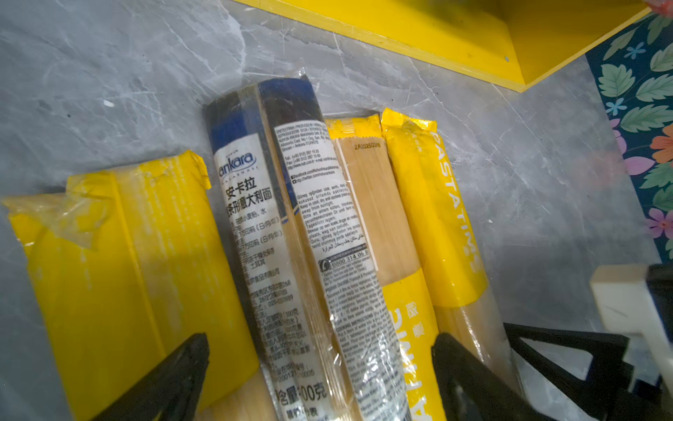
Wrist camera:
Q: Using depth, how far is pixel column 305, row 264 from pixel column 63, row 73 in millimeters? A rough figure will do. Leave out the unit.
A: 188
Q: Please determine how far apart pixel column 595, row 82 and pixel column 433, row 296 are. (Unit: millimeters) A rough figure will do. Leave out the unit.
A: 668
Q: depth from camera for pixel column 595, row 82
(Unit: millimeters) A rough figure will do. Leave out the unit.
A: 499
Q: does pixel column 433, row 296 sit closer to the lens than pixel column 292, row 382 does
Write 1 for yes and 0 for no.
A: 0
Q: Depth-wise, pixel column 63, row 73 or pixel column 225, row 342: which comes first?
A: pixel column 225, row 342
